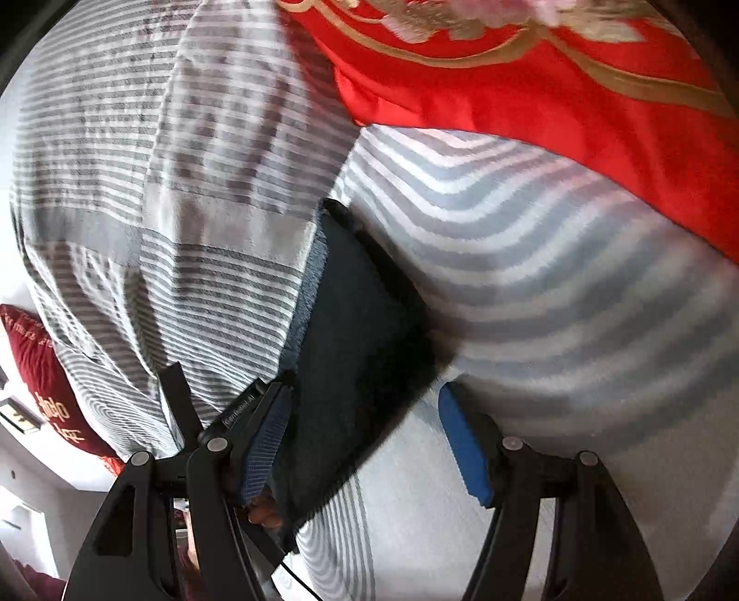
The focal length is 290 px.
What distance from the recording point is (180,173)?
0.650ft

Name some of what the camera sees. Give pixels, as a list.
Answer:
- red quilt [531, 102]

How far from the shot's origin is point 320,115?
0.197 m

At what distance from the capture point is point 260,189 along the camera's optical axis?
231 mm

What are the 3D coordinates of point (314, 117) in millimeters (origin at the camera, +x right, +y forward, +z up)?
(-41, 197, 164)

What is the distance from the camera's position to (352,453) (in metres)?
0.171

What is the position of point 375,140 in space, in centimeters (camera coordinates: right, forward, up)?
(0.9, 19.0, 13.1)

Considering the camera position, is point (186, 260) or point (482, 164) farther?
point (186, 260)

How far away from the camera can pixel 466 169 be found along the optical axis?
114 mm

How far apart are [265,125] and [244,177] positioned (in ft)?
0.167

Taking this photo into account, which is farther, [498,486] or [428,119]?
[428,119]

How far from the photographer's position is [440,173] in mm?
129

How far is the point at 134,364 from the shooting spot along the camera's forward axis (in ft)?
1.096

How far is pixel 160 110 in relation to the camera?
157mm

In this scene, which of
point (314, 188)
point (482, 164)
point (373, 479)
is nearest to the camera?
point (482, 164)

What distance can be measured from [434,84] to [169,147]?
0.228 m

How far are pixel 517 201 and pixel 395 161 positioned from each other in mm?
99

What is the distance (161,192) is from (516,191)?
0.941 feet
